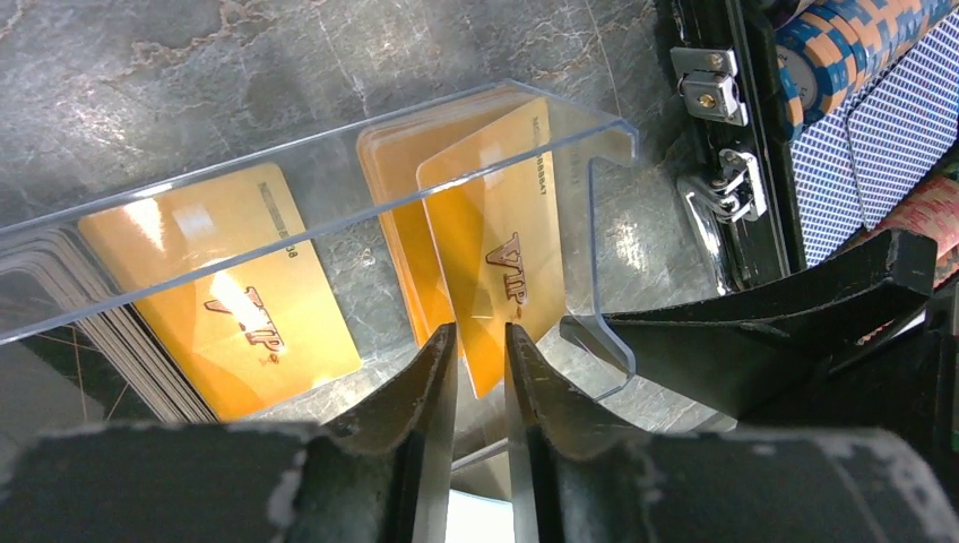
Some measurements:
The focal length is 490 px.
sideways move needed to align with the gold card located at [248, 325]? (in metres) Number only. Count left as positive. 0.08
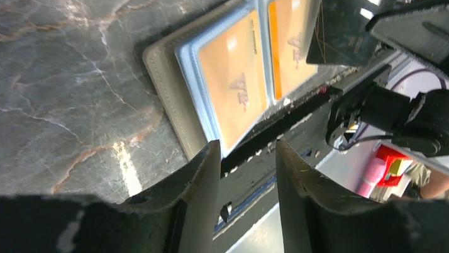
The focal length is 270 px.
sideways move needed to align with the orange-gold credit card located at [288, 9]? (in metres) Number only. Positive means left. -0.03
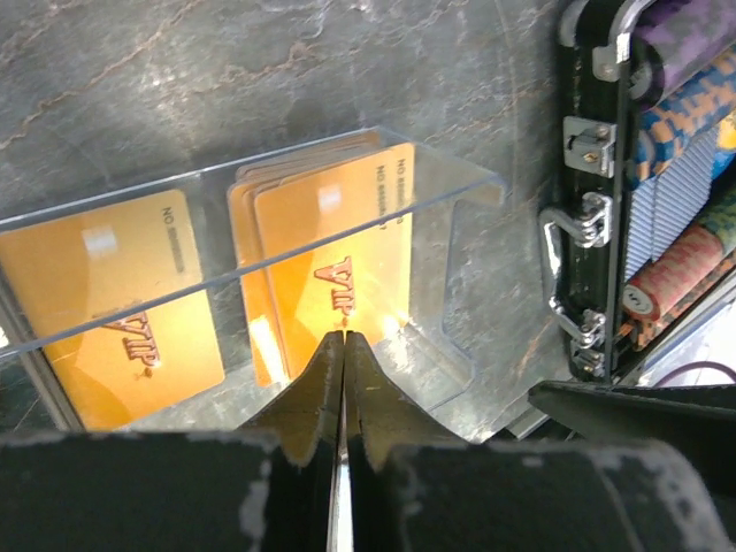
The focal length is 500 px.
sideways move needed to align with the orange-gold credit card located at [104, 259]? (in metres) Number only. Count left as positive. 0.07
